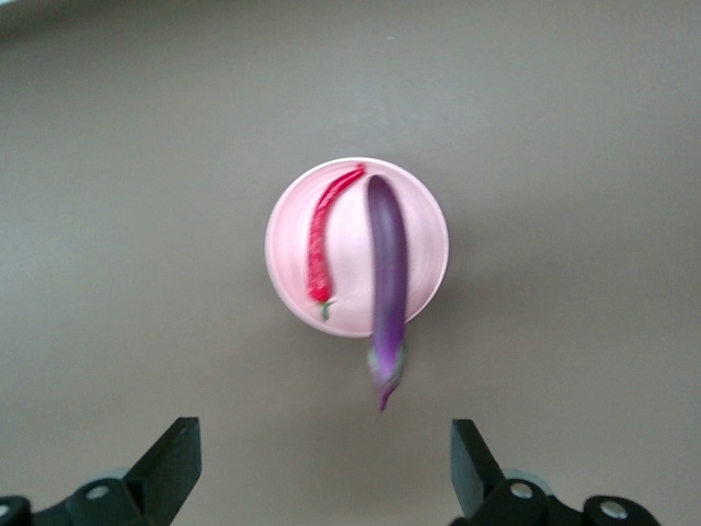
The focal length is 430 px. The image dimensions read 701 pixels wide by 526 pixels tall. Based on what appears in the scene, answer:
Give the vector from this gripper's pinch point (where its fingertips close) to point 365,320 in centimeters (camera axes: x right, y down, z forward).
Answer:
(2.4, 0.0, 33.4)

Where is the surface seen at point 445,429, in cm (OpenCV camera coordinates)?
(11.3, 19.9, 52.3)

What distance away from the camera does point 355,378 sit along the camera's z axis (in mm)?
521

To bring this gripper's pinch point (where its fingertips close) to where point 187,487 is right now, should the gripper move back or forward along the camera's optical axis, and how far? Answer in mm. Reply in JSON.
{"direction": "back", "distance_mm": 24}

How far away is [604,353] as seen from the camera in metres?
0.49

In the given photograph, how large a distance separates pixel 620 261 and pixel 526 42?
260 millimetres

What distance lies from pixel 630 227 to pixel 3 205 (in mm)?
733

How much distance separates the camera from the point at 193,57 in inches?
18.24

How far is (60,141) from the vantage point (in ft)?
1.61

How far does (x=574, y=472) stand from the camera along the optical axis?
520 mm

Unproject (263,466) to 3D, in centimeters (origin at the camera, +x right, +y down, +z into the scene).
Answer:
(-11.8, 25.8, 54.8)

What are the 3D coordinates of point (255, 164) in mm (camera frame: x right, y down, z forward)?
(-112, -117, 482)

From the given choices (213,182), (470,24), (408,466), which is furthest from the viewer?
(408,466)

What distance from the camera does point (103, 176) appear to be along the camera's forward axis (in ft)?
1.62

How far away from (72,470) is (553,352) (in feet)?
2.11

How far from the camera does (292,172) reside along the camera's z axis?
48.0 cm

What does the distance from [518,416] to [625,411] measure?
0.415 ft

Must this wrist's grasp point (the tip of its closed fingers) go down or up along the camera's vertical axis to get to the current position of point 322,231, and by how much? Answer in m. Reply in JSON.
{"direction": "up", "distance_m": 0.103}

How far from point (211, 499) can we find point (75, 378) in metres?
0.24

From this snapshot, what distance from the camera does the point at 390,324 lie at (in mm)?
431

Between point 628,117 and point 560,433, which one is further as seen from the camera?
point 560,433

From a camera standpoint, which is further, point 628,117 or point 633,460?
point 633,460

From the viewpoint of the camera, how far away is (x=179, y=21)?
45.7 cm

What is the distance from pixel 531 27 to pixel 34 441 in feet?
2.59

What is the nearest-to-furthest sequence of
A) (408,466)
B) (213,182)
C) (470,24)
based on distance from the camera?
1. (470,24)
2. (213,182)
3. (408,466)

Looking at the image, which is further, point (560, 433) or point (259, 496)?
point (259, 496)

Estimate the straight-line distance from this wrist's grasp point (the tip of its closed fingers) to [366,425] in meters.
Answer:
0.39
